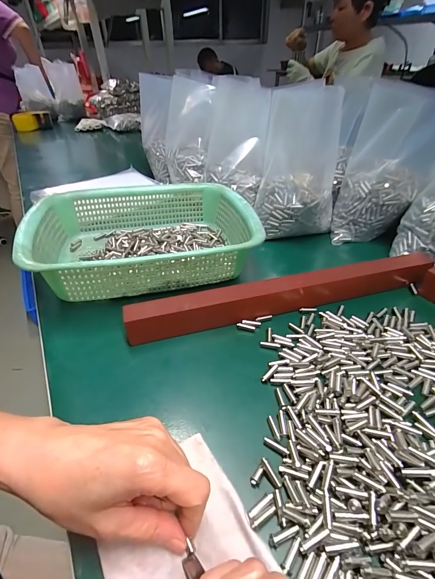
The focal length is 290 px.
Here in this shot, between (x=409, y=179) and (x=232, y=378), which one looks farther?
(x=409, y=179)

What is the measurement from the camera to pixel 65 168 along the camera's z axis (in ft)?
4.202

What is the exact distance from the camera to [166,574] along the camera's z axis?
0.578 ft

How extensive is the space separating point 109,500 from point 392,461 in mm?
199

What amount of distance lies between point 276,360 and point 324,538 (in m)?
0.143

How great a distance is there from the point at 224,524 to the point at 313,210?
16.16 inches

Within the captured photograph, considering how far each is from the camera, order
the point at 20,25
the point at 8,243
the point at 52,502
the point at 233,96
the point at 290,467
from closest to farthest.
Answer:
1. the point at 52,502
2. the point at 290,467
3. the point at 233,96
4. the point at 20,25
5. the point at 8,243

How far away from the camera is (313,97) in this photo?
0.405 meters

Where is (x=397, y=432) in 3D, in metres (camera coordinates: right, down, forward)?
(0.143, 0.113, 0.232)

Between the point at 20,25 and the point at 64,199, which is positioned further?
the point at 20,25

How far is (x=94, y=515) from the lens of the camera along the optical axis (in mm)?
163

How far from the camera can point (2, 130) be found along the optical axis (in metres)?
1.452

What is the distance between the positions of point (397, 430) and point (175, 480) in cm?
18.0

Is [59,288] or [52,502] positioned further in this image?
[59,288]

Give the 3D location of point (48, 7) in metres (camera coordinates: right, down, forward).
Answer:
(-1.126, -1.884, 1.954)

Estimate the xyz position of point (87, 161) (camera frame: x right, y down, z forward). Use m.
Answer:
(-0.581, -0.576, 1.311)

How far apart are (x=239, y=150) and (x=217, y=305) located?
1.029 ft

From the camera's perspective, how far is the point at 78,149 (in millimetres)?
1260

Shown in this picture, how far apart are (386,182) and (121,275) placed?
41.5 cm

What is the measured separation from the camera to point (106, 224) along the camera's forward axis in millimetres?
490

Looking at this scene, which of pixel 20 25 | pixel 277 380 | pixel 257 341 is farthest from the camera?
pixel 20 25

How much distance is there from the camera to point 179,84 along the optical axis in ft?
1.861

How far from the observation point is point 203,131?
0.599 metres
